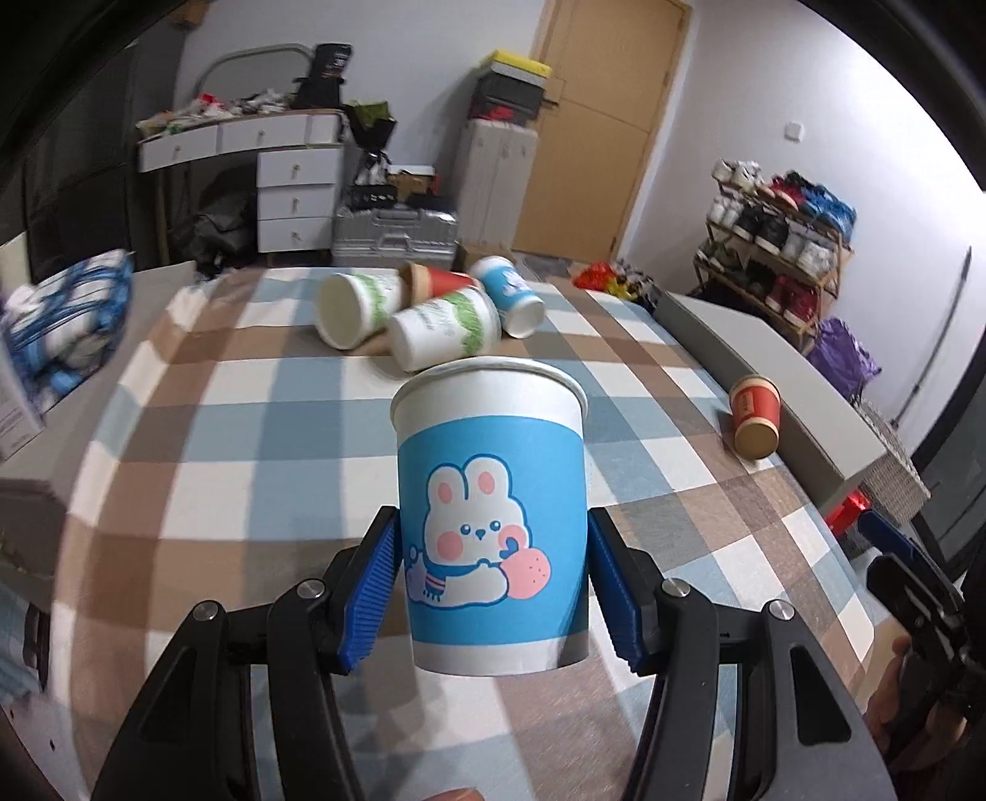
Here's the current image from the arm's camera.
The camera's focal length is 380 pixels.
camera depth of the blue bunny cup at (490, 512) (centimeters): 9.1
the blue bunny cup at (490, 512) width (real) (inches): 2.1
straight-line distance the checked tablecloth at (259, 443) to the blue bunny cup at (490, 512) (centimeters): 21.9
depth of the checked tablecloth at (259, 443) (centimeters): 23.4
